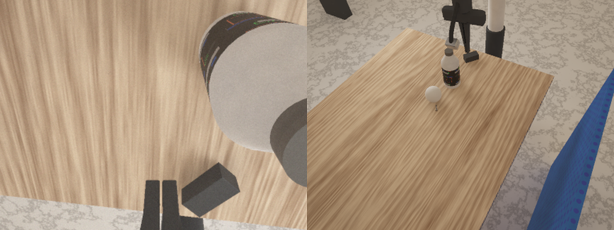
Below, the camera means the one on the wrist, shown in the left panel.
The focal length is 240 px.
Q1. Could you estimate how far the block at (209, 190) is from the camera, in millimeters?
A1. 256 millimeters.

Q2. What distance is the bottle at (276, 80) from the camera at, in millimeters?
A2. 93 millimeters.

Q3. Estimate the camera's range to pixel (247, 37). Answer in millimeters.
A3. 113 millimeters.

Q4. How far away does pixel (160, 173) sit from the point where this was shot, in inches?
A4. 11.3 inches.

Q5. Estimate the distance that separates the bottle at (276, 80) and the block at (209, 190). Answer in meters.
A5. 0.190 meters.

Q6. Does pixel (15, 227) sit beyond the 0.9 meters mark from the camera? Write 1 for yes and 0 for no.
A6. 1

